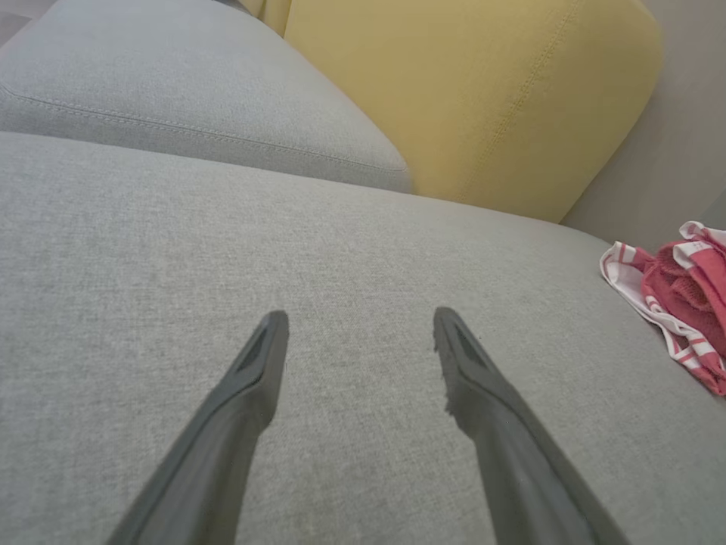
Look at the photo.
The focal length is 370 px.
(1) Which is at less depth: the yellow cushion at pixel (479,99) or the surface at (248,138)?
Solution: the surface at (248,138)
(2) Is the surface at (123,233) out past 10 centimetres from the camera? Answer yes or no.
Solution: yes
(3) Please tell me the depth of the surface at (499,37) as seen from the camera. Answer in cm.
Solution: ~53.6 centimetres
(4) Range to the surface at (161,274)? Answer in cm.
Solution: ~16.2 centimetres
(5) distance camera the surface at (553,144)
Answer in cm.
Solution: ~58.0 centimetres
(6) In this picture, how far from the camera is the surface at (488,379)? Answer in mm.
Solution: ~78 millimetres
